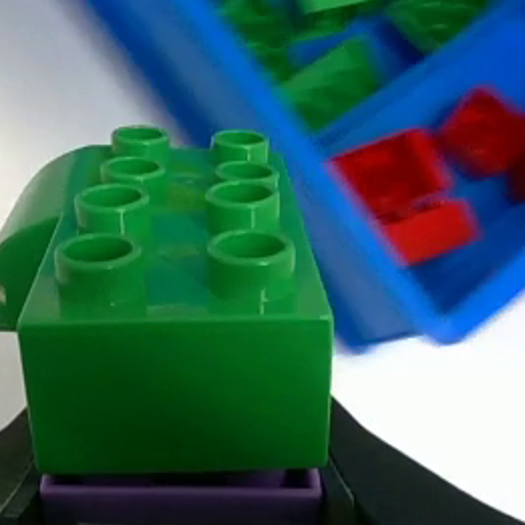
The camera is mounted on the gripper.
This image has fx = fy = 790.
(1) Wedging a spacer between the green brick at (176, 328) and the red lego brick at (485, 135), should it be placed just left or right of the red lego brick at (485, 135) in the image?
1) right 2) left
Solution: 2) left
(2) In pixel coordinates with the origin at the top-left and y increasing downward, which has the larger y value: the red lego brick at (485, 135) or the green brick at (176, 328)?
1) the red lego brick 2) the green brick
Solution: 2) the green brick
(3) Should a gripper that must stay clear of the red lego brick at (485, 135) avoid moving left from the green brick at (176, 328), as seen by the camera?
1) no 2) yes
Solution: 1) no
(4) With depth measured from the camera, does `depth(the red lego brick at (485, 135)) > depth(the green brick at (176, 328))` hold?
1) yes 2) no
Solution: 1) yes
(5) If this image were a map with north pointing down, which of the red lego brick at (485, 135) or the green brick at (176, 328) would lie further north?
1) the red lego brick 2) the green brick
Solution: 2) the green brick
